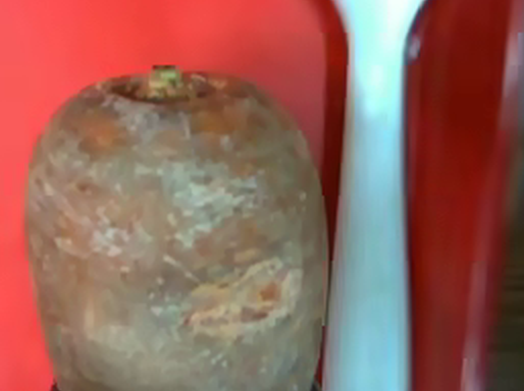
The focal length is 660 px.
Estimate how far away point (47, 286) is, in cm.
7.0
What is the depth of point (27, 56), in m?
0.129
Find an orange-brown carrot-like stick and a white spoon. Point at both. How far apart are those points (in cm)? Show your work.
Orange-brown carrot-like stick: at (176, 253), depth ≈ 6.2 cm
White spoon: at (380, 110), depth ≈ 13.5 cm
Gap in the image plane ≈ 4.5 cm
Depth gap = 13.5 − 6.2 = 7.3 cm
Distance = √(gap in the image plane² + depth gap²) = √(4.5² + 7.3²) = 8.6 cm
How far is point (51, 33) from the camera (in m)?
0.129
